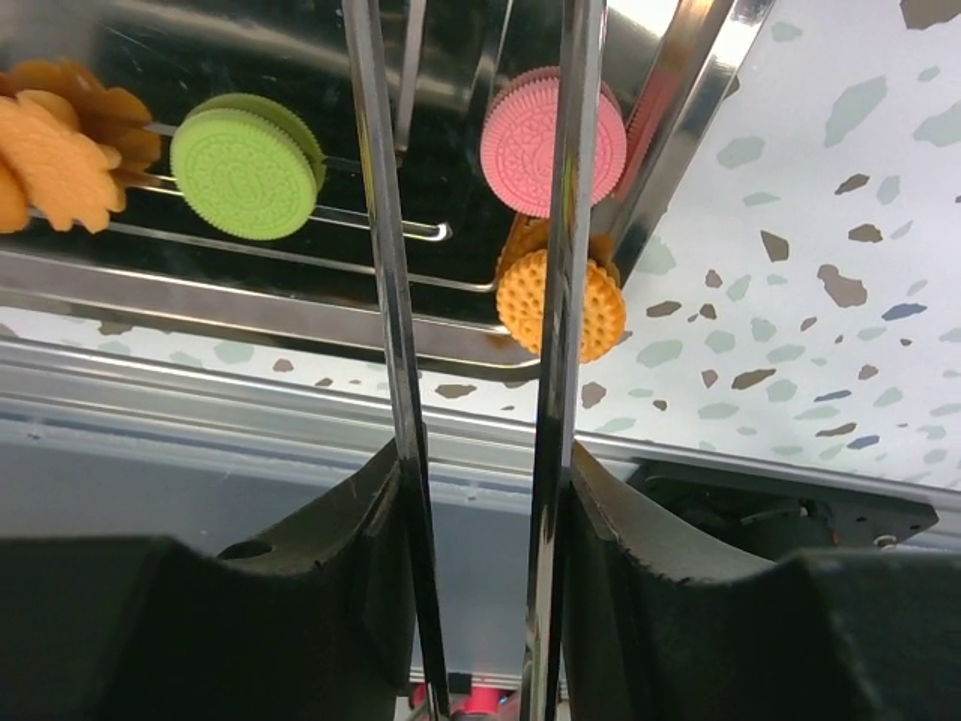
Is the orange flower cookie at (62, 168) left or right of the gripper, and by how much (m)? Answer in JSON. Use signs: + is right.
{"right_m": -0.130}

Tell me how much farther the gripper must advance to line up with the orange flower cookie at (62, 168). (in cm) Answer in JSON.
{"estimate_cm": 7.8}

